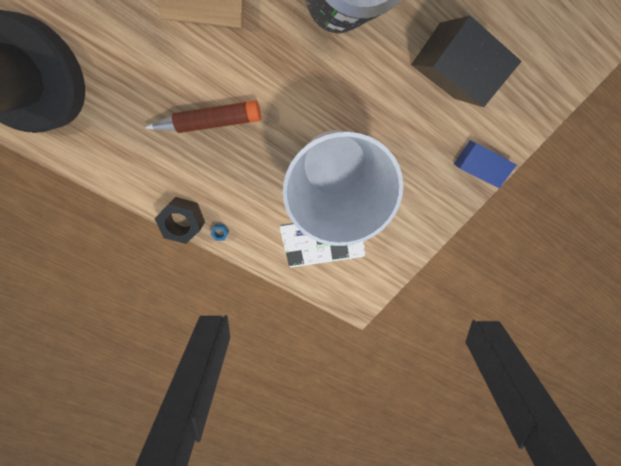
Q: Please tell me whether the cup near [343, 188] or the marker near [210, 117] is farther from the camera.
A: The cup.
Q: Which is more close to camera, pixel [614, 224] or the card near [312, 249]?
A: The card near [312, 249].
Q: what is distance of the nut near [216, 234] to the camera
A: About 35.7cm.
